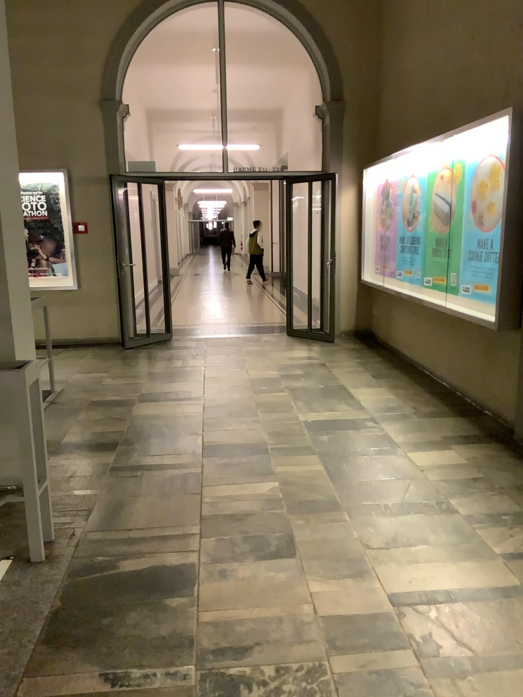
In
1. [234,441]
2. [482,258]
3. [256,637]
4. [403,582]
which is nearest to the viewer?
[256,637]

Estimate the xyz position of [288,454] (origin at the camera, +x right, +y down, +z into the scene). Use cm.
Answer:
(19, 75, 379)

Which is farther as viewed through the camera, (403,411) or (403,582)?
(403,411)

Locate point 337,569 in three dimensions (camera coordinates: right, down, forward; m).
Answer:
(0.34, 0.99, 2.50)

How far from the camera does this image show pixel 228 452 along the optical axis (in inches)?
152

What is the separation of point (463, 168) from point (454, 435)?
6.88ft

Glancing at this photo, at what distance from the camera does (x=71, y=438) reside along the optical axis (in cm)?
411

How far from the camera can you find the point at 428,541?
2699 mm

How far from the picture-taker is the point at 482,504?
3.06m

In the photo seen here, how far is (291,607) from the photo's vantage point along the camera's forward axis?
2.26 metres

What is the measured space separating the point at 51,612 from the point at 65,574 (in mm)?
253

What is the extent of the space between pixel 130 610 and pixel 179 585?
23 cm

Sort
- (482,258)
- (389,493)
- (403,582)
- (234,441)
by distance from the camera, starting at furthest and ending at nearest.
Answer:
(482,258) > (234,441) > (389,493) > (403,582)

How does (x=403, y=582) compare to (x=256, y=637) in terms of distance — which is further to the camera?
(x=403, y=582)

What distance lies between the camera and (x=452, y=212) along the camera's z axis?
189 inches

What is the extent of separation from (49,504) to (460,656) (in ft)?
7.10

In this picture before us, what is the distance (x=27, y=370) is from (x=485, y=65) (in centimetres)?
383

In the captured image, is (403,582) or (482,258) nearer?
(403,582)

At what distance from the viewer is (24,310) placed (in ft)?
10.8

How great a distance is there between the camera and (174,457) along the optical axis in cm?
377

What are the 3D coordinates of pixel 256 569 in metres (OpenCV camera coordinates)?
(-0.02, 0.99, 2.51)

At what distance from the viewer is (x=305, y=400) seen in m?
4.95

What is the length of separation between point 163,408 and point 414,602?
2.90 meters
